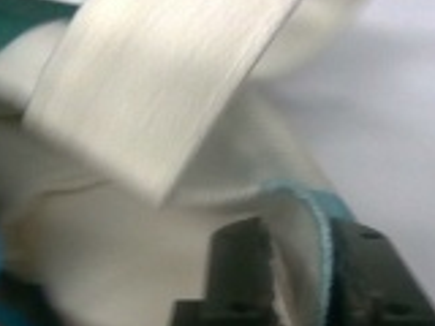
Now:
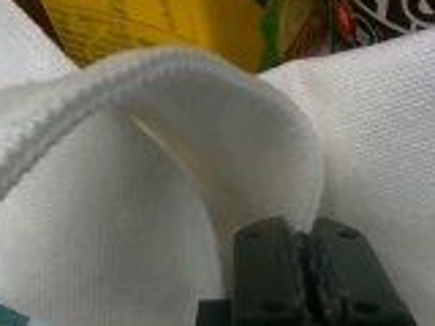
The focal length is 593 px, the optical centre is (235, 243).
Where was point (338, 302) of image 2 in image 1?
on the gripper
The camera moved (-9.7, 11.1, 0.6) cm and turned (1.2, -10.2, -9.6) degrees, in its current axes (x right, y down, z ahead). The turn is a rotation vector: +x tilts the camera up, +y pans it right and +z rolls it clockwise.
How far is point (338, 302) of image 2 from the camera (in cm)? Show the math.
Same point in image 1: it moves with the camera, so can't triangulate
Depth ≈ 7.8 cm
